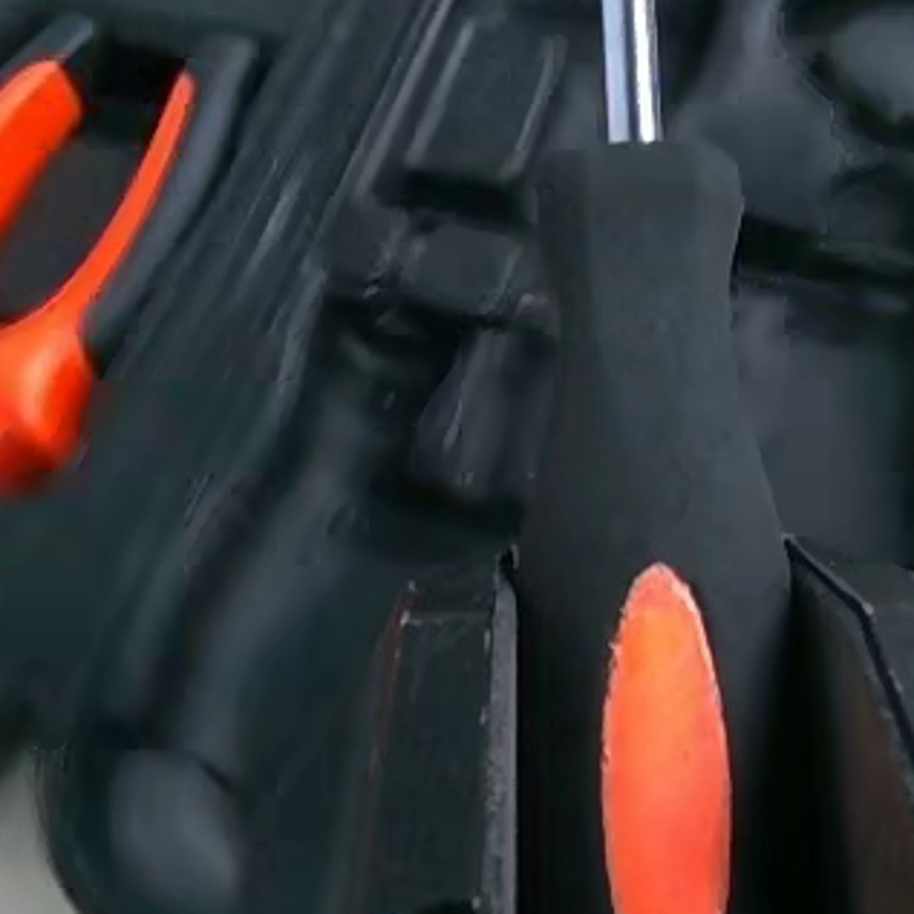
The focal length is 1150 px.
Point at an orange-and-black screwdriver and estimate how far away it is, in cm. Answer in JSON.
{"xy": [664, 880], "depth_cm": 7.2}
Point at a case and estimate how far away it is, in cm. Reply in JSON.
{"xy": [318, 405], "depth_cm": 18.5}
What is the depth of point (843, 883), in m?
0.070
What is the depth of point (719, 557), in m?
0.080
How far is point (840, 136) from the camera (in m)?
0.226
